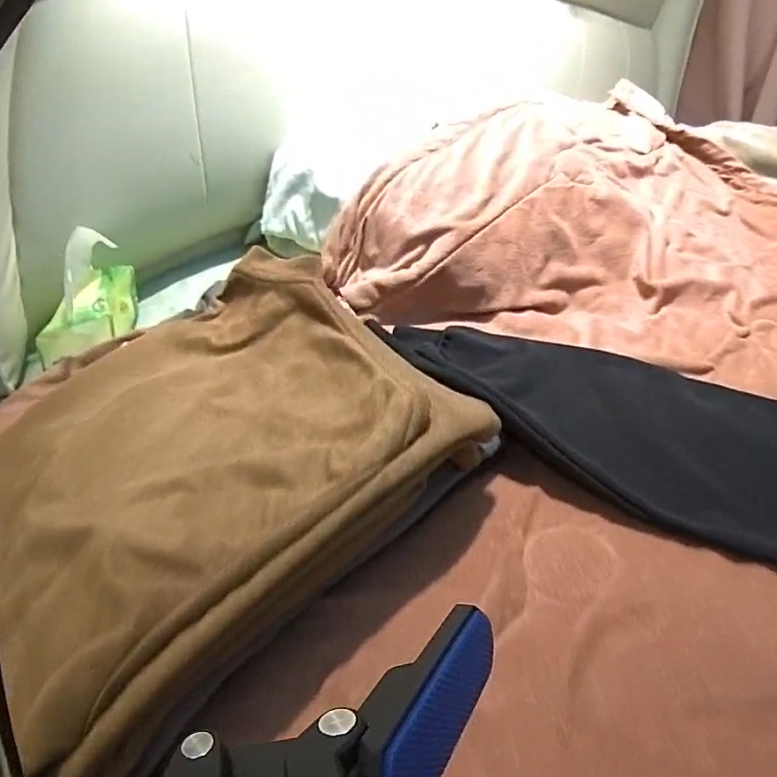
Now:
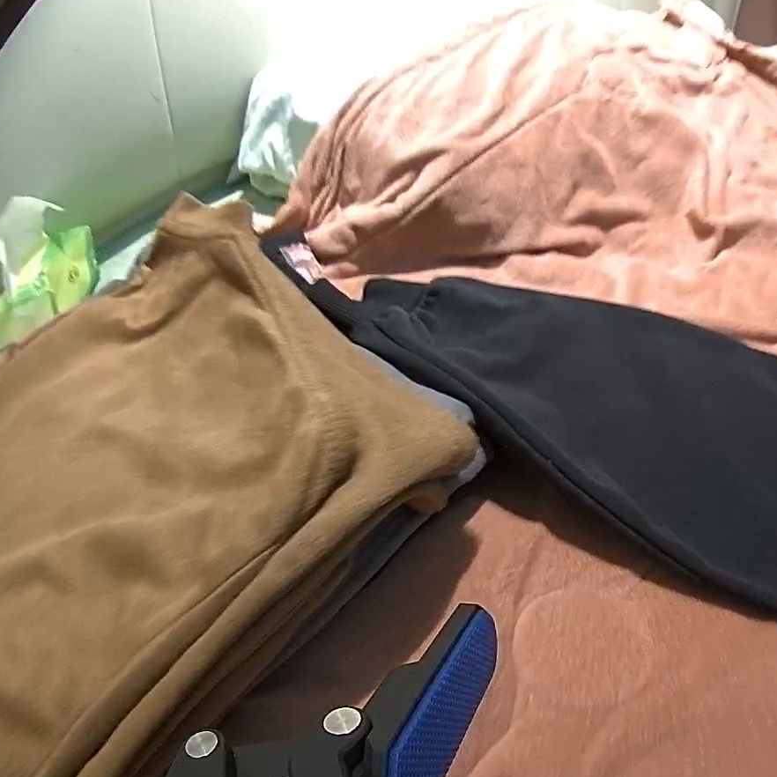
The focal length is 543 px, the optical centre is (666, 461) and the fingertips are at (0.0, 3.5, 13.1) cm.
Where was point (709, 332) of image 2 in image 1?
[653, 366]
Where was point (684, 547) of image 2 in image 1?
[640, 495]
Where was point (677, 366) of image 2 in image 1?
[628, 390]
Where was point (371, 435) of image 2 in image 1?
[438, 408]
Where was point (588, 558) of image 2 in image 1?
[574, 509]
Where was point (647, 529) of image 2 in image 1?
[613, 484]
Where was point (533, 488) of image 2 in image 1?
[530, 465]
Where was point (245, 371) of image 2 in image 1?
[334, 373]
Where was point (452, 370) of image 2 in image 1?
[476, 382]
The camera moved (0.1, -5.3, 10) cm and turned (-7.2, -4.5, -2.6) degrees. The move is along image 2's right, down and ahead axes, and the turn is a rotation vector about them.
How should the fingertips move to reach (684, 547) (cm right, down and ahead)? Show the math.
Match in image 1: (640, 495)
Lens distortion: small
Corrected for the turn = (640, 495) rotated by (7.2, 4.5, 2.6) degrees = (683, 426)
Disparity in y = 426 - 547 = -121 px
Pixels from centre = 426 - 461 = -35 px
Depth = (focal length * move down - pixels from centre * move ahead) / disparity = (543 * (-5.3) - (-35) * 10) / (-121) = (-2877.9 - (-350)) / (-121) = -2527.9 / (-121) = 20.9 cm
Right of the camera = (x - centre x) * depth / focal length = (684 - 666) * 20.9 / 543 = 0.7 cm
Down from the camera = (y - centre y) * depth / focal length = (547 - 461) * 20.9 / 543 = 3.3 cm
Offset = (right, down, depth) - fingertips = (0.7, 3.3, 20.9) - (0.0, 3.5, 13.1) = (0.7, -0.2, 7.8) cm
Between the fingers? no
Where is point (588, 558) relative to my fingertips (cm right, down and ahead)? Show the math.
Match in image 1: (574, 509)
Lens distortion: small
Corrected for the turn = (574, 509) rotated by (7.2, 4.5, 2.6) degrees = (617, 437)
Disparity in y = 437 - 558 = -121 px
Pixels from centre = 437 - 461 = -24 px
Depth = (focal length * move down - pixels from centre * move ahead) / disparity = (543 * (-5.3) - (-24) * 10) / (-121) = (-2877.9 - (-240)) / (-121) = -2637.9 / (-121) = 21.8 cm
Right of the camera = (x - centre x) * depth / focal length = (588 - 666) * 21.8 / 543 = -3.1 cm
Down from the camera = (y - centre y) * depth / focal length = (558 - 461) * 21.8 / 543 = 3.9 cm
Offset = (right, down, depth) - fingertips = (-3.1, 3.9, 21.8) - (0.0, 3.5, 13.1) = (-3.1, 0.4, 8.7) cm
Between the fingers? no
